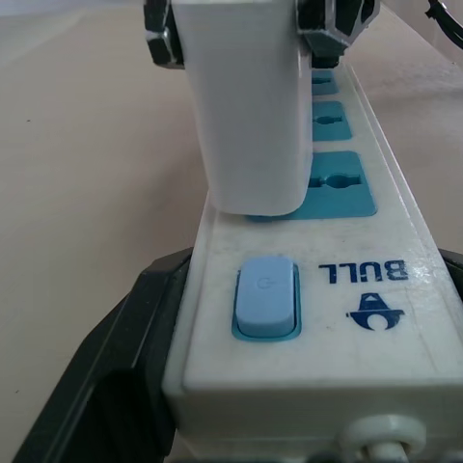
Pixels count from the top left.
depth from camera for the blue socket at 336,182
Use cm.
approximately 10.9 centimeters

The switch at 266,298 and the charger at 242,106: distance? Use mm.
approximately 36 millimeters

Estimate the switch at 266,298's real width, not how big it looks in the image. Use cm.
approximately 1.1 centimeters

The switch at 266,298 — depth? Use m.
approximately 0.071 meters

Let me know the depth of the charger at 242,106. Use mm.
approximately 72 millimeters

